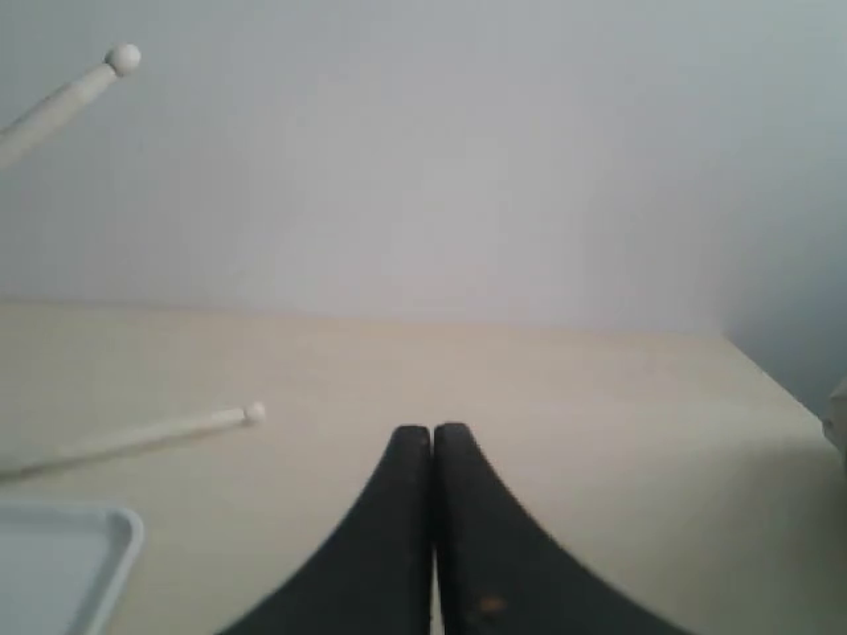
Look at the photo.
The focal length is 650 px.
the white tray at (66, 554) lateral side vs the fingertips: left
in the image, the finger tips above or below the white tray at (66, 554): above
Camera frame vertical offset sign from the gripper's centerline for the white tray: down
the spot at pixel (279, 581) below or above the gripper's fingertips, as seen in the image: below
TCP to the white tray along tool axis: 20.9 centimeters
